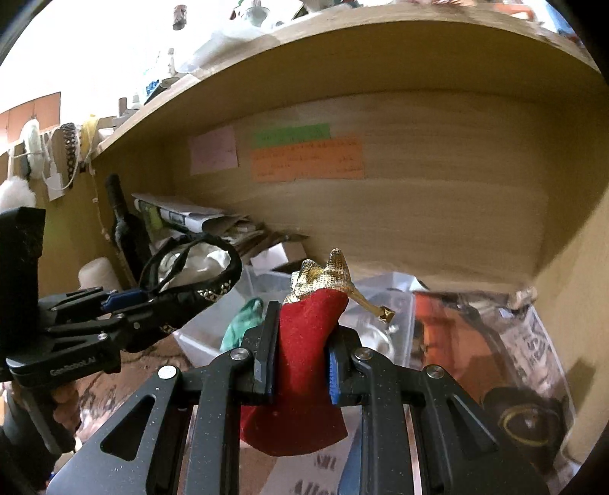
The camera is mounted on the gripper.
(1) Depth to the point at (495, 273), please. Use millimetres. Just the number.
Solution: 286
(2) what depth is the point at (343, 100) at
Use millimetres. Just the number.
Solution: 290
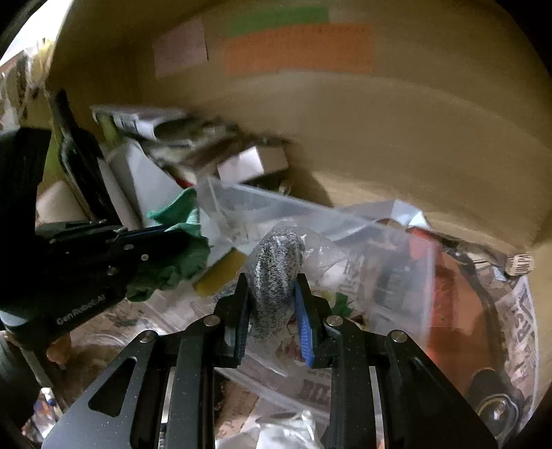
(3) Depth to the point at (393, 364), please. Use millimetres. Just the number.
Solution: 52
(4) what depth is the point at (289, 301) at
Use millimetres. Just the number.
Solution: 107
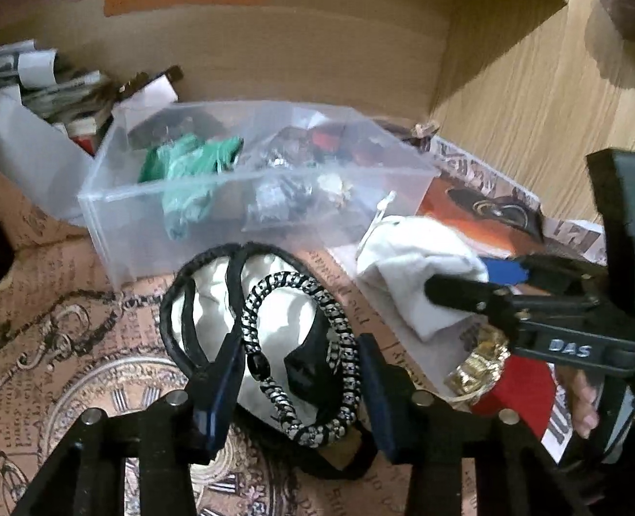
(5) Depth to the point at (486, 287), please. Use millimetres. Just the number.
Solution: 143
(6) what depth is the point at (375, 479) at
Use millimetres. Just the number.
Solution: 112
